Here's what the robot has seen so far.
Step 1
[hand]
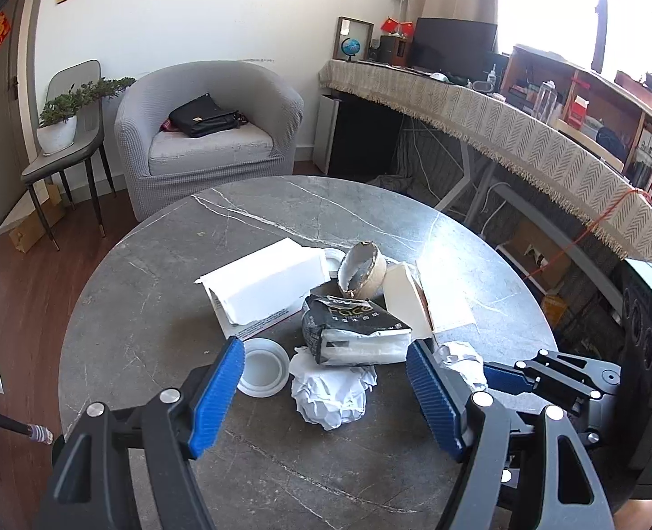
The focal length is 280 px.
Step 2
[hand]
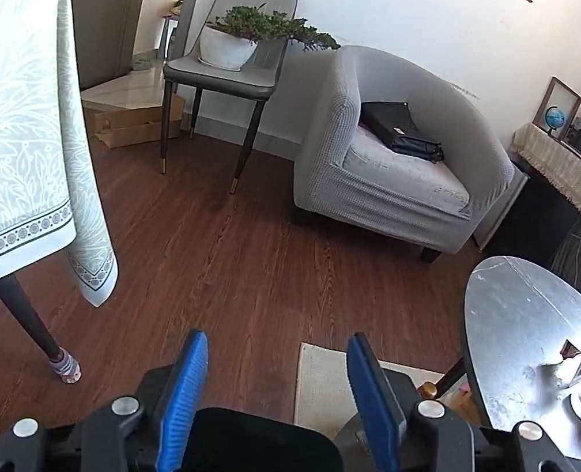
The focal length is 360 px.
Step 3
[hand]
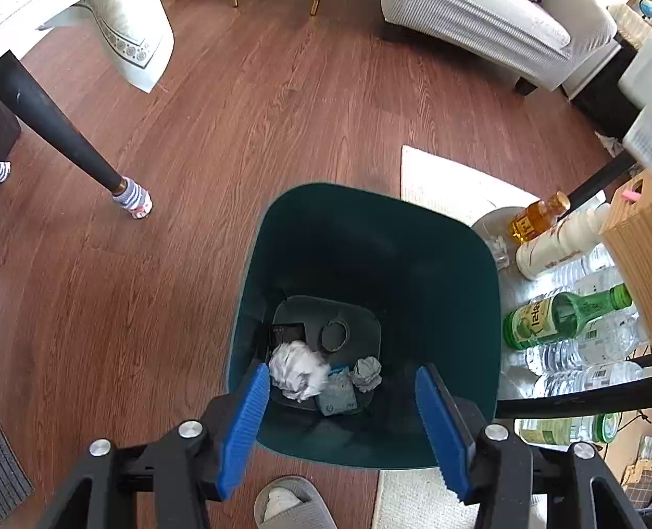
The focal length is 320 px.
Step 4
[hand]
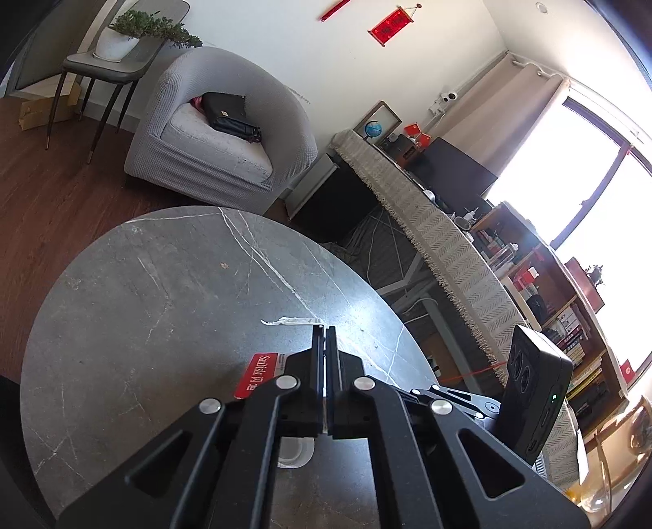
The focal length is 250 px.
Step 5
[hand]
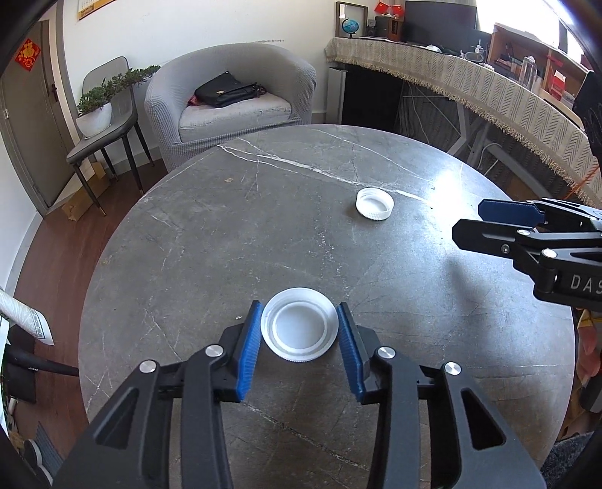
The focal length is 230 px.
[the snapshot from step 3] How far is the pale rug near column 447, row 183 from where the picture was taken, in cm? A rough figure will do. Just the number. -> 67
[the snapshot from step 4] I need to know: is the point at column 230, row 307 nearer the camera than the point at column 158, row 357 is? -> No.
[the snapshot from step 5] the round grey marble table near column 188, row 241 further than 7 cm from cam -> Yes.
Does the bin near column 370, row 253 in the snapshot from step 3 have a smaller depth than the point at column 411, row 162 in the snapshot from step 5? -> No.
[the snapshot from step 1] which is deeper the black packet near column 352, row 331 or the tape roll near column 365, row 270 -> tape roll
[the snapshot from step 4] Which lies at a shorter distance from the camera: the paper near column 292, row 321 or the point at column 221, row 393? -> point at column 221, row 393
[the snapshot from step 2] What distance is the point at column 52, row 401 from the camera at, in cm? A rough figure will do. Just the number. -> 55
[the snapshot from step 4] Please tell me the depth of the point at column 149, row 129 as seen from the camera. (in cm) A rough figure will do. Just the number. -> 60
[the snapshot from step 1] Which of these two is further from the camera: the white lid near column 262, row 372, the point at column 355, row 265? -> point at column 355, row 265
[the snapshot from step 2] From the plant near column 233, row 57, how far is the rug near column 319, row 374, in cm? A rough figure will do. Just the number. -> 111
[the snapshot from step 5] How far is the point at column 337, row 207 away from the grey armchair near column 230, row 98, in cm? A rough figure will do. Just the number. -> 100
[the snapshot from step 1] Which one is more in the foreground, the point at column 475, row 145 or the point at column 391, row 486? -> point at column 391, row 486
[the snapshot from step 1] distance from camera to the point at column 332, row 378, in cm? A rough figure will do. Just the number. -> 14
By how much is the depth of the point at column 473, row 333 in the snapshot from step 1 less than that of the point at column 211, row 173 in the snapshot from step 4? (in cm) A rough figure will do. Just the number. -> 61
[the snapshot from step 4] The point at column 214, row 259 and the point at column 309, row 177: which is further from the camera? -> point at column 309, row 177
